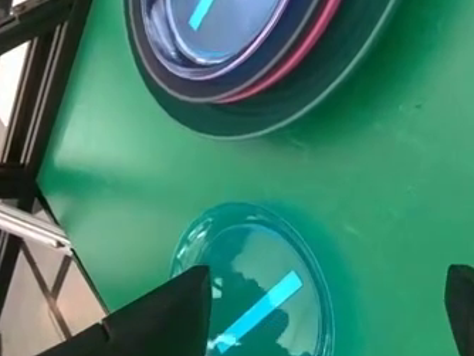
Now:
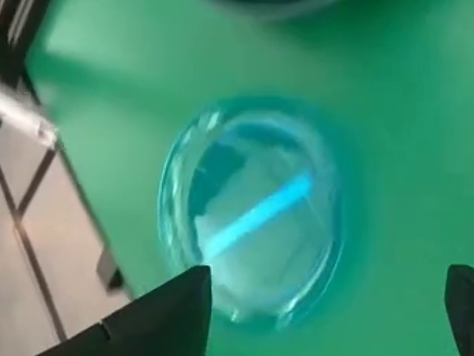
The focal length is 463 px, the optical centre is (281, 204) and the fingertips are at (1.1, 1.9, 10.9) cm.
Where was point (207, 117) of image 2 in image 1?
[204, 220]
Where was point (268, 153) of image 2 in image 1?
[260, 254]
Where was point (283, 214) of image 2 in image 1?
[278, 311]
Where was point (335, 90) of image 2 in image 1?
[309, 189]
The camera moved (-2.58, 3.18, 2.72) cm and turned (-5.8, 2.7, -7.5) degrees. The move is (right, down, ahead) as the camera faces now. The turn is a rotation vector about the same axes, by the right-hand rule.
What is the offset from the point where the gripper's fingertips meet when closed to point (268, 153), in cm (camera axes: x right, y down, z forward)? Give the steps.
In image 1: (260, 254)
Lens distortion: small
With the camera's turn undone = (260, 254) rotated by (5.8, -2.7, 7.5) degrees = (235, 203)
Shift in y = 203 − 153 = 50 px
Pixels from centre = 203 − 204 = -1 px
Depth = (focal length × move down − pixels from centre × move ahead) ÷ shift = (463 × 3.18 − (-1) × 2.72) ÷ 50 = (1472.34 − (-2.72)) ÷ 50 = 1475.06 ÷ 50 = 29.5 cm
Right of the camera = (x − centre x) × depth ÷ focal length = (268 − 281) × 29.5 ÷ 463 = -0.8 cm
Down from the camera = (y − centre y) × depth ÷ focal length = (153 − 204) × 29.5 ÷ 463 = -3.2 cm
Offset = (right, down, depth) − fingertips = (-0.8, -3.2, 29.5) − (1.1, 1.9, 10.9) = (-1.9, -5.1, 18.6) cm
If I closed now, would that point be between the fingertips? no
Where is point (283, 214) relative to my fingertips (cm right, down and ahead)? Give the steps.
In image 1: (278, 311)
Lens distortion: small
With the camera's turn undone = (278, 311) rotated by (5.8, -2.7, 7.5) degrees = (246, 260)
Shift in y = 260 − 214 = 46 px
Pixels from centre = 260 − 204 = 56 px
Depth = (focal length × move down − pixels from centre × move ahead) ÷ shift = (463 × 3.18 − 56 × 2.72) ÷ 46 = (1472.34 − 152.32) ÷ 46 = 1320.02 ÷ 46 = 28.7 cm
Right of the camera = (x − centre x) × depth ÷ focal length = (283 − 281) × 28.7 ÷ 463 = 0.1 cm
Down from the camera = (y − centre y) × depth ÷ focal length = (214 − 204) × 28.7 ÷ 463 = 0.6 cm
Offset = (right, down, depth) − fingertips = (0.1, 0.6, 28.7) − (1.1, 1.9, 10.9) = (-1.0, -1.3, 17.8) cm
If I closed now, would that point be between the fingertips? no
